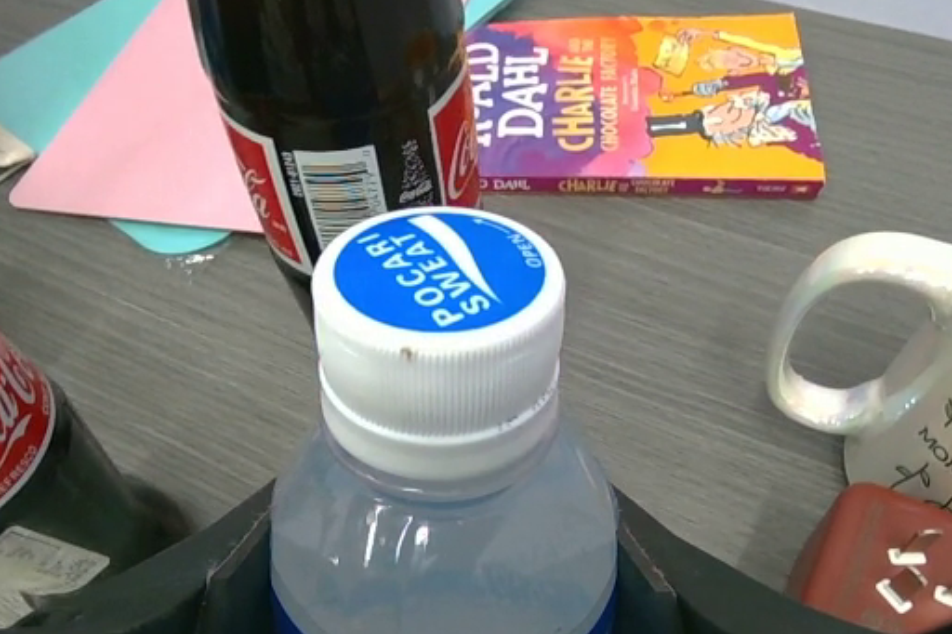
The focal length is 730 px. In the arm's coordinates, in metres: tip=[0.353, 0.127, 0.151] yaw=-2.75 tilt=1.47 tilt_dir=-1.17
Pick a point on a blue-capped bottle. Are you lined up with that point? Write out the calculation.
Blue-capped bottle: at (445, 512)
Going straight down, the gripper lands at: (448, 497)
Offset right in the image ≈ 0.004 m
Offset up in the image ≈ -0.028 m
Image right, in the arm's axes = (cos(yaw), sin(yaw)) = (cos(-2.75), sin(-2.75)) = (-0.924, -0.382)
Image up, in the arm's axes = (-sin(yaw), cos(yaw)) = (0.382, -0.924)
Move = offset right * image right + offset up * image up = 0.004 * (-0.924, -0.382) + (-0.028) * (0.382, -0.924) = (-0.014, 0.024) m
New position = tip + move = (0.353, 0.127) + (-0.014, 0.024) = (0.339, 0.151) m
Distance to move = sqrt((-0.014)^2 + 0.024^2) = 0.028 m
Lined up (within 0.02 m)? 0.028 >= 0.02, so no
